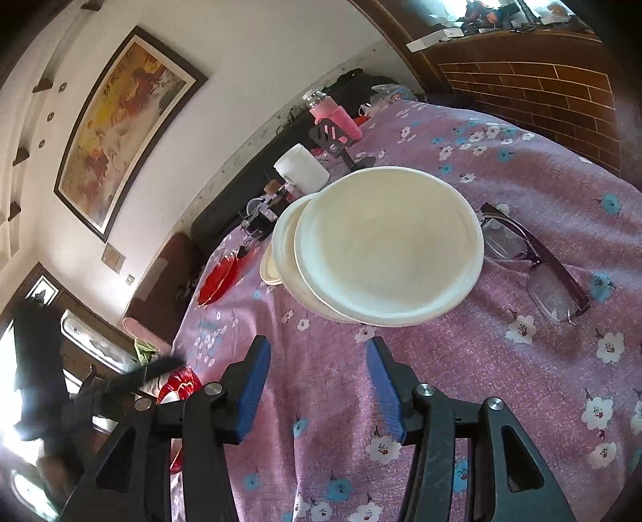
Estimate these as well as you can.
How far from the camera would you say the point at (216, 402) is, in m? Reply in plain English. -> Relative to the camera, the point at (216, 402) sits at a depth of 0.071 meters.
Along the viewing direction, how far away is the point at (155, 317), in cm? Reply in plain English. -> The point at (155, 317) has a depth from the camera of 132.8 centimeters.
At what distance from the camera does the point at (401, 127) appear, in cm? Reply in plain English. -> The point at (401, 127) has a depth from the camera of 43.8 centimeters.
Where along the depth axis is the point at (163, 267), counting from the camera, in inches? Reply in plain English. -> Looking through the camera, the point at (163, 267) is about 62.1 inches away.
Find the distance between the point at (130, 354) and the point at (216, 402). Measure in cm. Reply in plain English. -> Going straight from the point at (130, 354) to the point at (216, 402) covers 370.4 centimeters.
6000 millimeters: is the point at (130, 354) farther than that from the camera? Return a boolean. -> false
